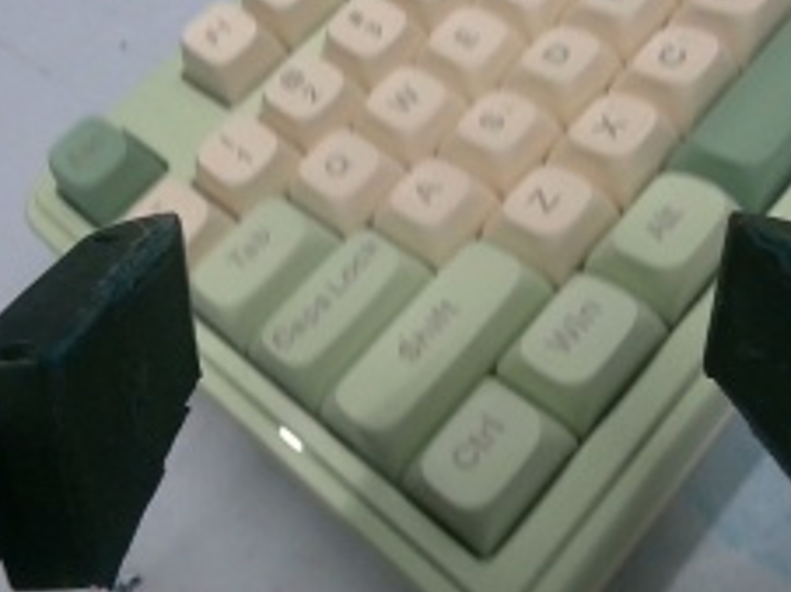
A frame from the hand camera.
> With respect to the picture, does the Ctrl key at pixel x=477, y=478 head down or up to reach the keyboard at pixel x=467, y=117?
up
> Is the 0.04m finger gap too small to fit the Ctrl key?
no
